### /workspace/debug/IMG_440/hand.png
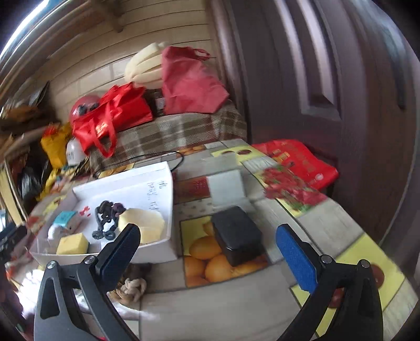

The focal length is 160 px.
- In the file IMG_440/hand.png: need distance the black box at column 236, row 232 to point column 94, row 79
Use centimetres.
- 115 cm
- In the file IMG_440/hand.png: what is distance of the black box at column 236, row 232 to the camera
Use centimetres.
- 16 cm
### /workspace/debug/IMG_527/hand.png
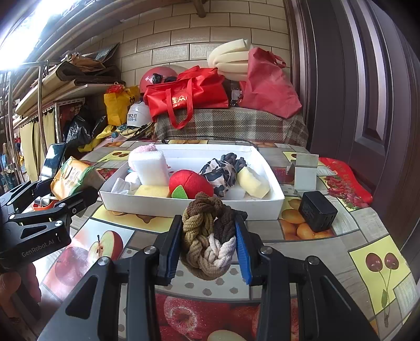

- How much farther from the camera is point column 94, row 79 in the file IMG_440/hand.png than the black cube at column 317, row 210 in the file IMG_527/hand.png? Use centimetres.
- 51 cm
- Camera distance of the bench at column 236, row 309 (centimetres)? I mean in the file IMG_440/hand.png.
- 11 cm
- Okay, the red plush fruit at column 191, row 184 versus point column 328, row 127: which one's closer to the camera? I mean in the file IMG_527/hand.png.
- the red plush fruit at column 191, row 184
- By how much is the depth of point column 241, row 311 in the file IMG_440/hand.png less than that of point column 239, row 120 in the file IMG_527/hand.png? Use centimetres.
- 55 cm
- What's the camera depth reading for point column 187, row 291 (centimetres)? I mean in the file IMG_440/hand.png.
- 14 cm
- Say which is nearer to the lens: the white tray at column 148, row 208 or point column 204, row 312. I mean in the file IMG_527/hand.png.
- point column 204, row 312
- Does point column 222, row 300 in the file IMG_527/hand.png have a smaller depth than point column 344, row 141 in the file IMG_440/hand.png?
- yes
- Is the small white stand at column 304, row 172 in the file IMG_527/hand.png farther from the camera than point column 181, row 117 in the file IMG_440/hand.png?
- no
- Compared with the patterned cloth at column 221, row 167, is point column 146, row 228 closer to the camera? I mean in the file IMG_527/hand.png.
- yes
